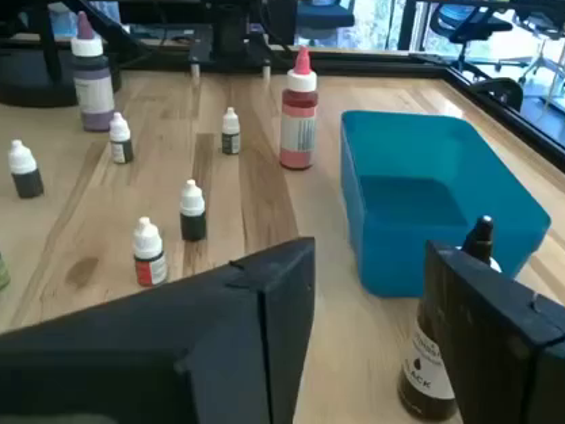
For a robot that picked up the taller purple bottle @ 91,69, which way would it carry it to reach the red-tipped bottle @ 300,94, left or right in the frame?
right
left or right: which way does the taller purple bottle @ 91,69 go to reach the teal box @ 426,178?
right
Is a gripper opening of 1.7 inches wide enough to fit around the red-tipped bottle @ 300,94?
Yep.
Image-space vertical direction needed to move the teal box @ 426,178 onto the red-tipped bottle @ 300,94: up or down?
up
